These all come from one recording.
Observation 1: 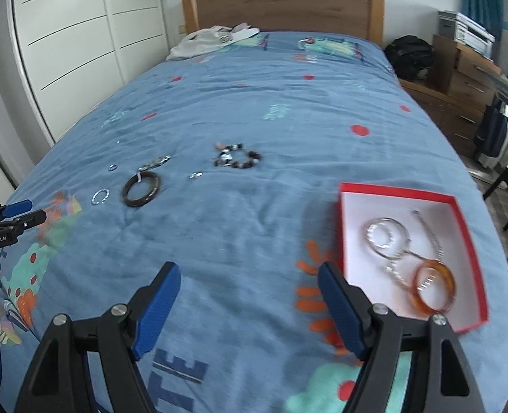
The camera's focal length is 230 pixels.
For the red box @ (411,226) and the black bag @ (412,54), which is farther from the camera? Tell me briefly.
The black bag, I'd say.

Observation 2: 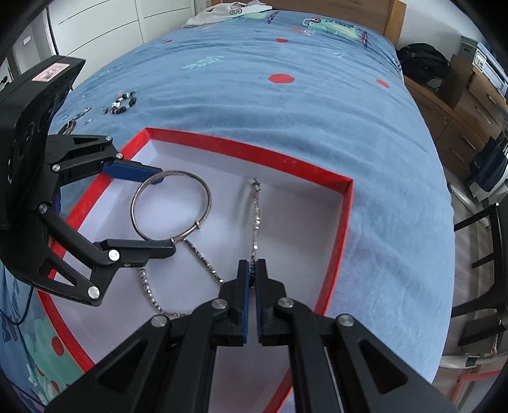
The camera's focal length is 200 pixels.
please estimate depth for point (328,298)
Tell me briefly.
Maybe 3.2 inches.

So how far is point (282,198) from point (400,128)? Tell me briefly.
Roughly 9.8 inches in a straight line.

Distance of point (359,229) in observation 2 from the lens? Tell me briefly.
Approximately 5.3 inches.

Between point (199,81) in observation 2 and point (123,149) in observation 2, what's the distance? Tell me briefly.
It's about 7.9 inches.

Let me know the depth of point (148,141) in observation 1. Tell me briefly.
Its depth is about 17.6 inches.

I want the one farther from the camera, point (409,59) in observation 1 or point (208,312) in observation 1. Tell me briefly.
Point (409,59) in observation 1 is farther.

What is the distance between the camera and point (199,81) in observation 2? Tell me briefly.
Maybe 10.4 inches.

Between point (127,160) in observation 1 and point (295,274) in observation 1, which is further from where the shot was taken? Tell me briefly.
It would be point (127,160) in observation 1.

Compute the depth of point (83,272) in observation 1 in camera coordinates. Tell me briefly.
The depth is 9.9 inches.

